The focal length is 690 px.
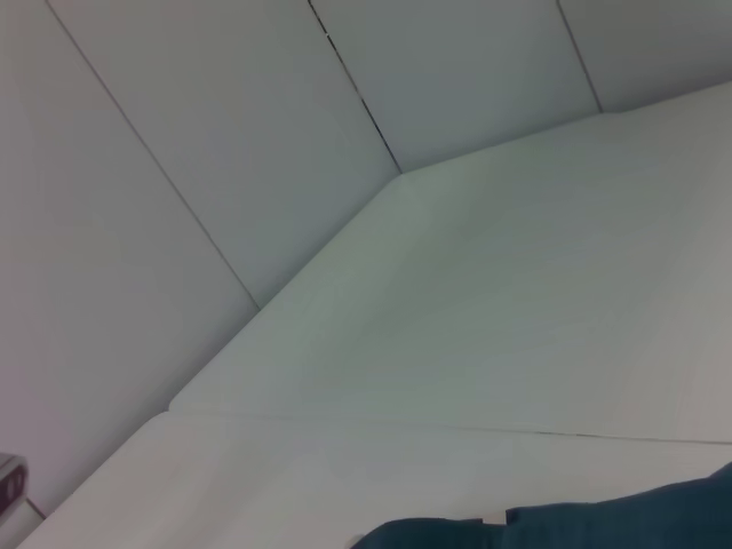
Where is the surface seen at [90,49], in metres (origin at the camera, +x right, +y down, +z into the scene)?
(-0.355, -0.288, 0.884)

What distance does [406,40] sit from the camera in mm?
1055

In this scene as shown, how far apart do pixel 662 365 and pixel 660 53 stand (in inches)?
20.92

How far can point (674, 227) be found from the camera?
0.622 metres

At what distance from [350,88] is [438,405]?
73.1cm

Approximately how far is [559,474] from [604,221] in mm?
333

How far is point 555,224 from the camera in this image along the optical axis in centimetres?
74.7

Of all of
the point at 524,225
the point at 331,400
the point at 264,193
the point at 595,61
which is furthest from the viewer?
the point at 264,193

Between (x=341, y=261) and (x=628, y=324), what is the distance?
538 millimetres

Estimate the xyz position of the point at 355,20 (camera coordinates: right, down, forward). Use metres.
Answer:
(-0.027, -0.399, 1.081)

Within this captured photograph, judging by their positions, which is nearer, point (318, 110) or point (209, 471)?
point (209, 471)

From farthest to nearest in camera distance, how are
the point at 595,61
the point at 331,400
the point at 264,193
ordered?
the point at 264,193 → the point at 595,61 → the point at 331,400

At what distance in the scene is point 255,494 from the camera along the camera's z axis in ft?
2.001

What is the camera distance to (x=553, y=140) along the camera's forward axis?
967 mm

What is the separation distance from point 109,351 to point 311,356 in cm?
27.9

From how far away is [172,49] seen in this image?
3.144 ft

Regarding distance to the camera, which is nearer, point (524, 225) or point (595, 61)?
point (524, 225)

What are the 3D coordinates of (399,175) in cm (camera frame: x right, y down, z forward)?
(4.9, -18.2, 123.8)

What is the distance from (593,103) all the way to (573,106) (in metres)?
0.028

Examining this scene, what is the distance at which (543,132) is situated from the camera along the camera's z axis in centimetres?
101.5

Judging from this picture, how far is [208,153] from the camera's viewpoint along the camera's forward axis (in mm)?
993

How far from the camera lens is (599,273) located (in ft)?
2.032

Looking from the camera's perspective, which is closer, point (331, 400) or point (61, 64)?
point (331, 400)
